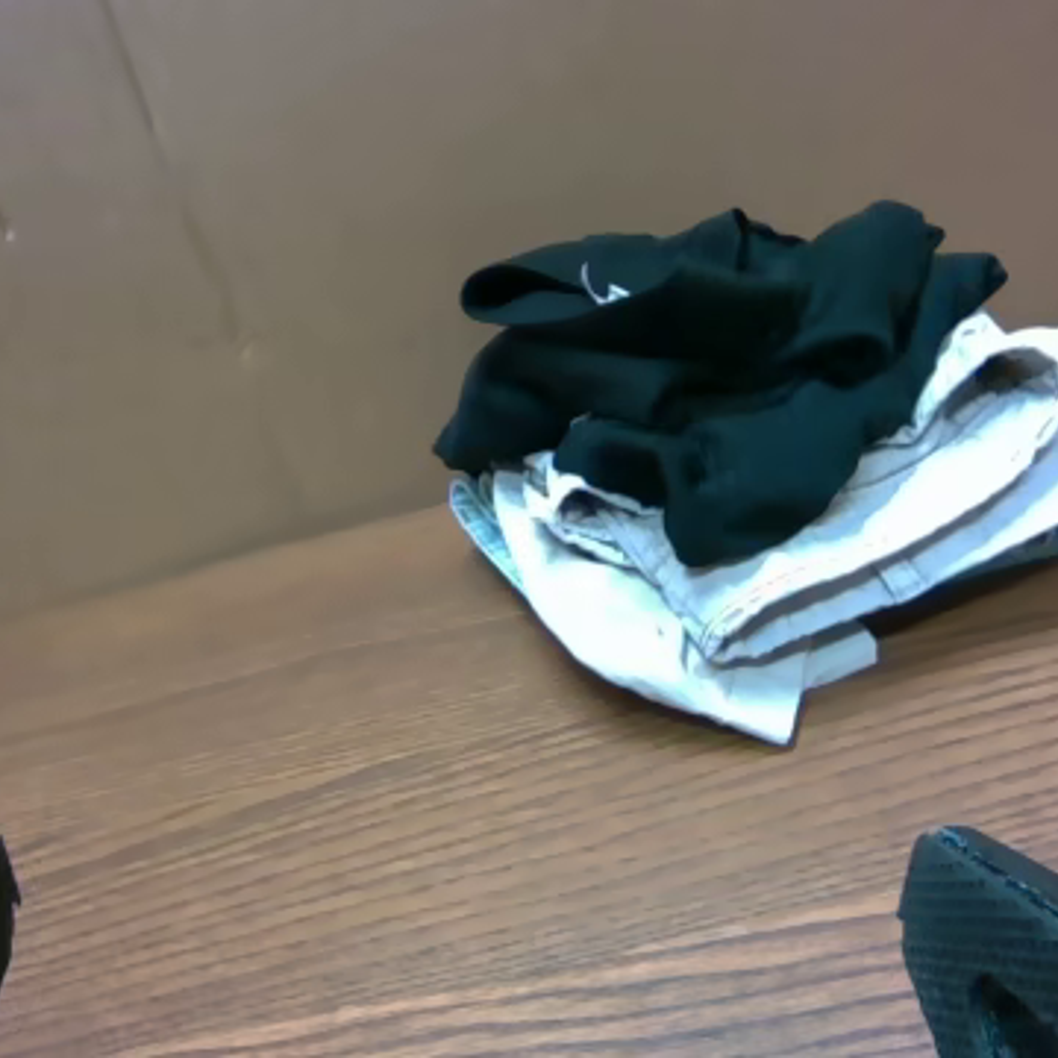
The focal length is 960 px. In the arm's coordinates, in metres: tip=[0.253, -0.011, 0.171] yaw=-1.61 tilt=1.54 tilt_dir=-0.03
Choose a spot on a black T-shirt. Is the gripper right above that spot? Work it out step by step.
Black T-shirt: at (703, 324)
Going straight down, the gripper lands: below the image
Error right in the image: about 0.088 m
Error up in the image: about 0.311 m
Image right, in the arm's axes = (cos(yaw), sin(yaw)) = (cos(-1.61), sin(-1.61)) = (-0.039, -0.999)
Image up, in the arm's axes = (-sin(yaw), cos(yaw)) = (0.999, -0.039)
Move = error right * image right + error up * image up = 0.088 * (-0.039, -0.999) + 0.311 * (0.999, -0.039) = (0.307, -0.100) m
Goal = tip + move = (0.253, -0.011) + (0.307, -0.100) = (0.560, -0.111) m
Length of the move = sqrt(0.307^2 + (-0.100)^2) = 0.323 m
Lined up (within 0.02 m)? 0.323 >= 0.02, so no
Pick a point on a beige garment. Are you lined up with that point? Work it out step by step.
Beige garment: at (906, 504)
Going straight down, the gripper lands: below the image
Error right in the image: about 0.143 m
Error up in the image: about 0.257 m
Image right, in the arm's axes = (cos(yaw), sin(yaw)) = (cos(-1.61), sin(-1.61)) = (-0.039, -0.999)
Image up, in the arm's axes = (-sin(yaw), cos(yaw)) = (0.999, -0.039)
Move = error right * image right + error up * image up = 0.143 * (-0.039, -0.999) + 0.257 * (0.999, -0.039) = (0.251, -0.153) m
Goal = tip + move = (0.253, -0.011) + (0.251, -0.153) = (0.504, -0.164) m
Length of the move = sqrt(0.251^2 + (-0.153)^2) = 0.294 m
Lined up (within 0.02 m)? 0.294 >= 0.02, so no
